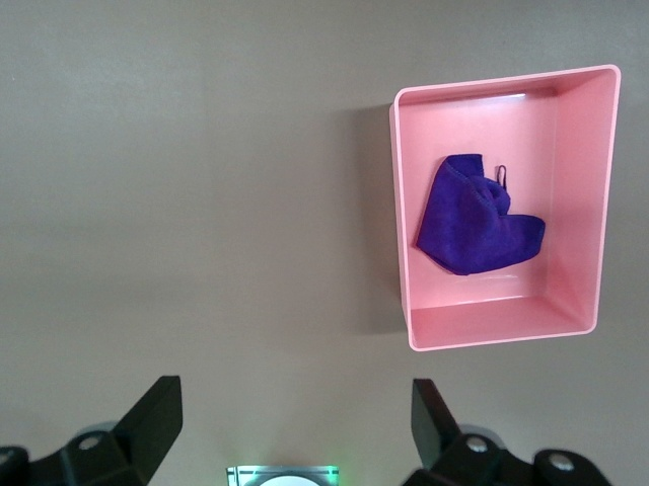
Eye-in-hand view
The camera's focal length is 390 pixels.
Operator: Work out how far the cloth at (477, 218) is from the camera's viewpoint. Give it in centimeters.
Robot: 52.1 centimeters
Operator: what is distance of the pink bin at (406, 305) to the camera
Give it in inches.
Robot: 19.5 inches
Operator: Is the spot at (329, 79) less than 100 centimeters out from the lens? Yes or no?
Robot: yes
